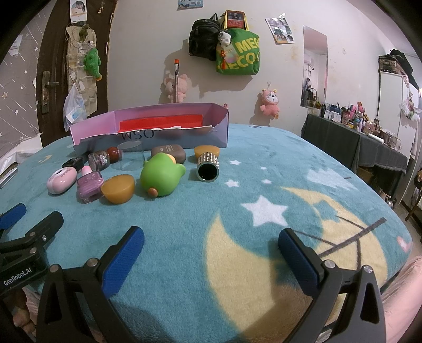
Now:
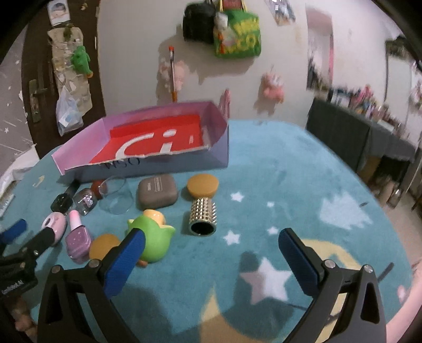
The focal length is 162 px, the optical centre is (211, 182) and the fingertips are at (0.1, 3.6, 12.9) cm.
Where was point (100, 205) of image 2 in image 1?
[112, 166]
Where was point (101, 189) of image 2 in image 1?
[116, 154]
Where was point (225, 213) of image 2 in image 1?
[226, 170]
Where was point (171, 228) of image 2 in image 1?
[182, 166]
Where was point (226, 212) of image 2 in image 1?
[226, 169]
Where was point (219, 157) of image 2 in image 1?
[220, 137]
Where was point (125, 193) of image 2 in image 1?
[138, 159]
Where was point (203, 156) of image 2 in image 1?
[207, 135]
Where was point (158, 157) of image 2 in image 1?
[170, 131]
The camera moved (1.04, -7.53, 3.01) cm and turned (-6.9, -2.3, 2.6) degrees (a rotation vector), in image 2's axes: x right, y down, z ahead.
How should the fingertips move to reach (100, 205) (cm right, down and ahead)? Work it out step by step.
In image 1: (112, 166)
Lens distortion: too large to triangulate
Estimated depth ~ 18.6 cm
Right of the camera ~ -15.5 cm
Down from the camera ~ 3.1 cm
From the fingertips = (right, down, depth) - fingertips = (-15.5, 3.1, 18.6) - (0.1, 3.6, 12.9) = (-15.6, -0.5, 5.7) cm
Would the fingertips close on that exact spot? no
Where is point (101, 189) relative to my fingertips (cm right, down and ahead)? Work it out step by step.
In image 1: (116, 154)
Lens distortion: too large to triangulate
Estimated depth ~ 16.6 cm
Right of the camera ~ -13.5 cm
Down from the camera ~ 0.8 cm
From the fingertips = (right, down, depth) - fingertips = (-13.5, 0.8, 16.6) - (0.1, 3.6, 12.9) = (-13.6, -2.8, 3.7) cm
Would the fingertips close on that exact spot? no
